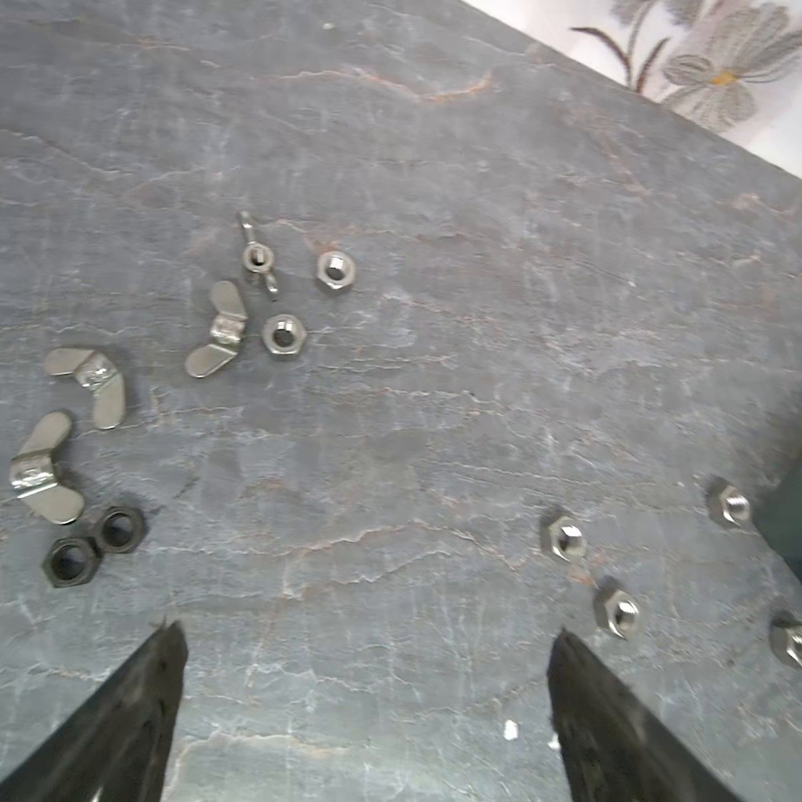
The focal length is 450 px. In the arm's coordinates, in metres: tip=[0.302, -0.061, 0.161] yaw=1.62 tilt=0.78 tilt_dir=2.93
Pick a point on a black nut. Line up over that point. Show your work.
Black nut: pixel (73, 558)
Where the gripper would land: (288, 583)
Offset right in the image ≈ -0.104 m
Offset up in the image ≈ 0.014 m
Image right, in the arm's axes = (cos(yaw), sin(yaw)) = (cos(1.62), sin(1.62)) = (-0.049, 0.999)
Image up, in the arm's axes = (-sin(yaw), cos(yaw)) = (-0.999, -0.049)
Move = offset right × image right + offset up × image up = -0.104 × (-0.049, 0.999) + 0.014 × (-0.999, -0.049) = (-0.009, -0.105) m
Target = tip + move = (0.302, -0.061) + (-0.009, -0.105) = (0.293, -0.166) m
Length of the move = √((-0.009)² + (-0.105)²) = 0.105 m
Lined up before moving (within 0.02 m)? 0.105 ≥ 0.02, so no
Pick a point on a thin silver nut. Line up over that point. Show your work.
Thin silver nut: pixel (282, 329)
Where the gripper would land: (288, 583)
Offset right in the image ≈ -0.009 m
Offset up in the image ≈ 0.136 m
Image right, in the arm's axes = (cos(yaw), sin(yaw)) = (cos(1.62), sin(1.62)) = (-0.049, 0.999)
Image up, in the arm's axes = (-sin(yaw), cos(yaw)) = (-0.999, -0.049)
Move = offset right × image right + offset up × image up = -0.009 × (-0.049, 0.999) + 0.136 × (-0.999, -0.049) = (-0.135, -0.016) m
Target = tip + move = (0.302, -0.061) + (-0.135, -0.016) = (0.167, -0.077) m
Length of the move = √((-0.135)² + (-0.016)²) = 0.136 m
Lined up before moving (within 0.02 m)? 0.136 ≥ 0.02, so no
